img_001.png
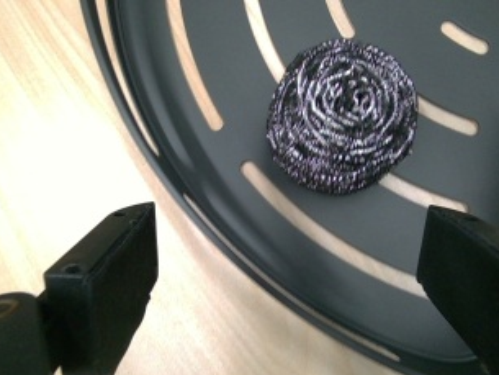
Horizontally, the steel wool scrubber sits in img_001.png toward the right.
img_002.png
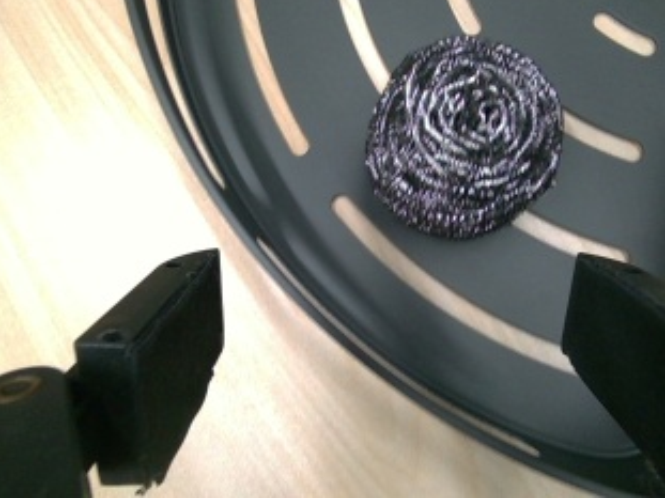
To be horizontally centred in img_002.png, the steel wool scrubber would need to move left.
